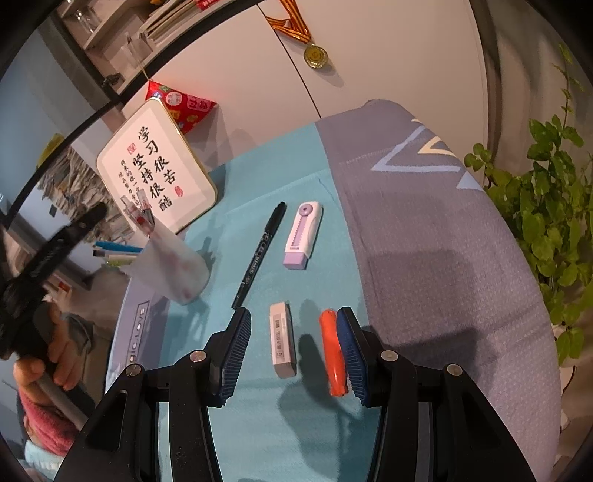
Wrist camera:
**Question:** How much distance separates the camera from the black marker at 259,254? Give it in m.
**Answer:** Along the camera's viewing axis, the black marker at 259,254 is 0.247 m out.

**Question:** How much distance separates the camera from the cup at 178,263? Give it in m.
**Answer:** Along the camera's viewing axis, the cup at 178,263 is 0.233 m out.

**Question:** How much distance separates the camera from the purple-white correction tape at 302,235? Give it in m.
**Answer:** Along the camera's viewing axis, the purple-white correction tape at 302,235 is 0.221 m out.

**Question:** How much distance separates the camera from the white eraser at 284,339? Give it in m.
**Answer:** Along the camera's viewing axis, the white eraser at 284,339 is 0.174 m out.

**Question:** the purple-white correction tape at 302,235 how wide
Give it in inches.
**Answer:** The width across the purple-white correction tape at 302,235 works out to 1.0 in.

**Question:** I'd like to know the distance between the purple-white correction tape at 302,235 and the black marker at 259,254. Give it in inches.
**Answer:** From the purple-white correction tape at 302,235 to the black marker at 259,254 it is 2.2 in.

